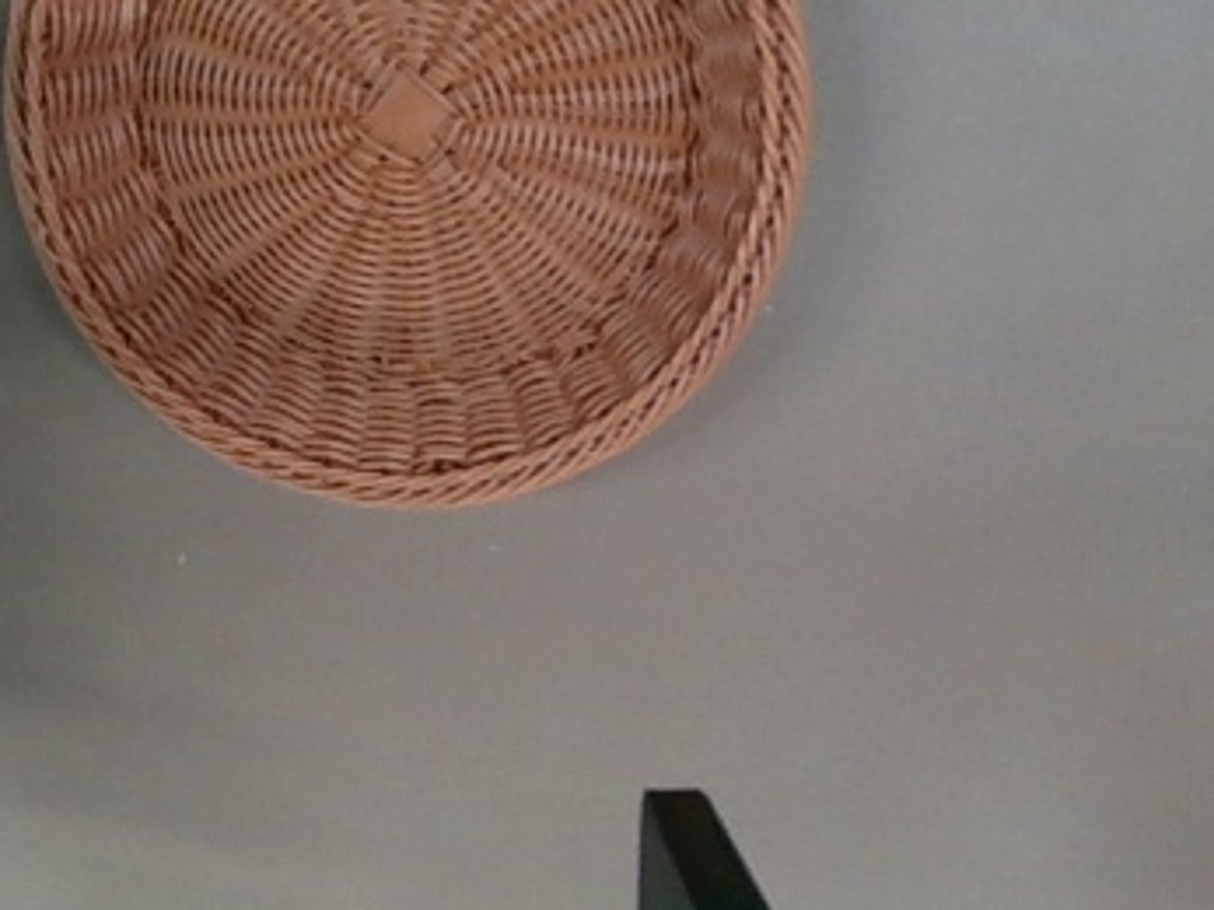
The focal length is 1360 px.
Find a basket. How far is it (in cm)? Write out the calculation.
Location: (407, 43)
Endpoints: (8, 99), (809, 99)
Apparent size = 809 - 8 = 801 px
Actual size ≈ 29.1 cm
Depth = focal length * actual size / apparent size = 1360 * 29.1 / 801 = 49.4 cm
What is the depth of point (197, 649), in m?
0.633
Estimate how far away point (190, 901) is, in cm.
67.6
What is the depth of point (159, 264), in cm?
55.2
